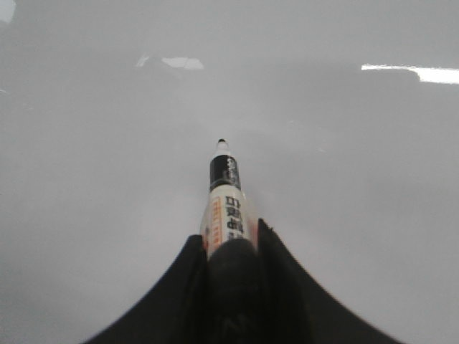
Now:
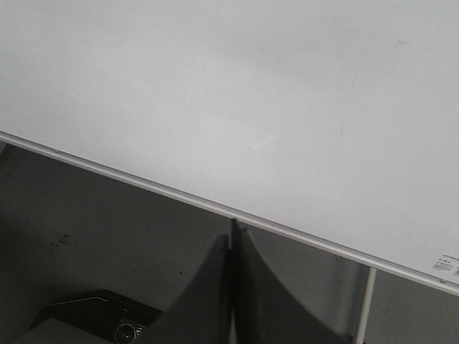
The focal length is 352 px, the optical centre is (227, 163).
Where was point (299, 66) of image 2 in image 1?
[378, 308]
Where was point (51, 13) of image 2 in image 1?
[89, 239]
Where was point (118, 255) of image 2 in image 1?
out of view
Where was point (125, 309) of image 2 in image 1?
out of view
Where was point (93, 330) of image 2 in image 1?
out of view
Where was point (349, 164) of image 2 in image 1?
out of view
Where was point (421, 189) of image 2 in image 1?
out of view
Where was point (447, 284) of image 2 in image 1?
out of view
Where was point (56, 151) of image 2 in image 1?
out of view
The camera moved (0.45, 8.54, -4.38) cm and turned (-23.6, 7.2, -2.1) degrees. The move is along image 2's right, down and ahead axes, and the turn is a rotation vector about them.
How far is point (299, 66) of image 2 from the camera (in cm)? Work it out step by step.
Match in image 1: (378, 308)
Lens distortion: small
Corrected for the turn = (378, 308) rotated by (23.6, -7.2, 2.1) degrees = (316, 157)
Disparity in y = 157 - 66 = 91 px
Pixels from centre = 157 - 163 = -6 px
Depth = (focal length × move down - pixels from centre × move ahead) / disparity = (352 × 8.54 - (-6) × (-4.38)) / 91 = (3006.08 - 26.28) / 91 = 2979.8 / 91 = 32.7 cm
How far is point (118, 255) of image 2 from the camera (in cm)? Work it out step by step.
Match in image 1: out of view, so can't triangulate
Estimated depth ≈ 111.9 cm
